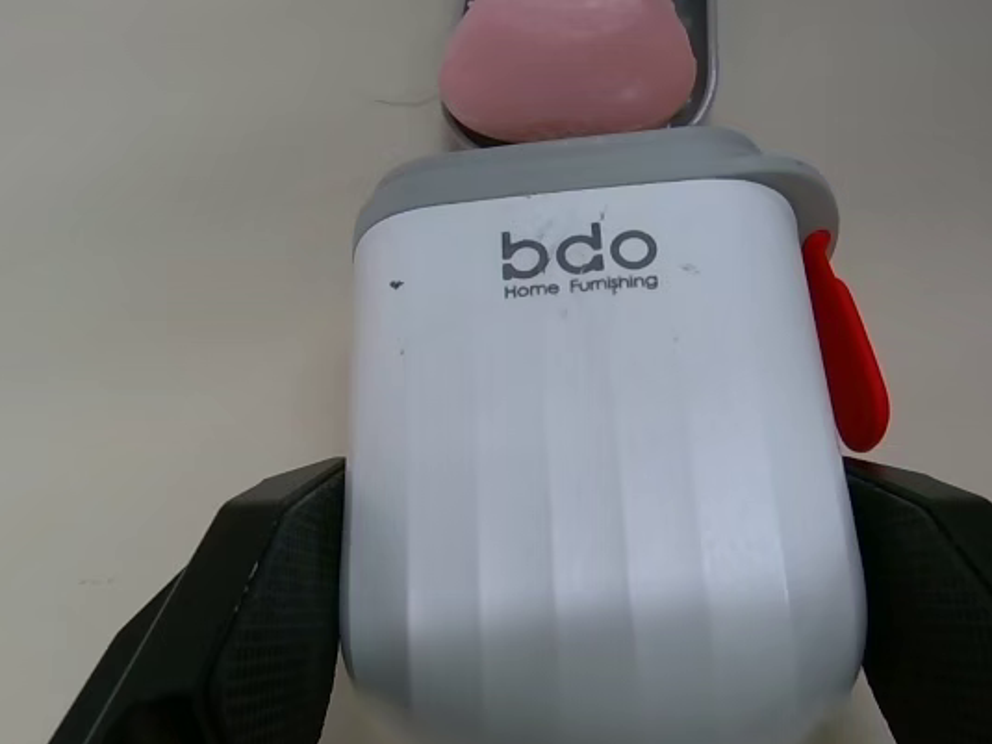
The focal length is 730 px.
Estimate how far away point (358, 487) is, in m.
0.084
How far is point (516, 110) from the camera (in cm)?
12.3
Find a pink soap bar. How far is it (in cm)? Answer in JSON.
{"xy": [536, 69], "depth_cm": 12.1}
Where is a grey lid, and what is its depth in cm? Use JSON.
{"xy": [705, 153], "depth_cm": 9.4}
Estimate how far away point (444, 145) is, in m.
0.144
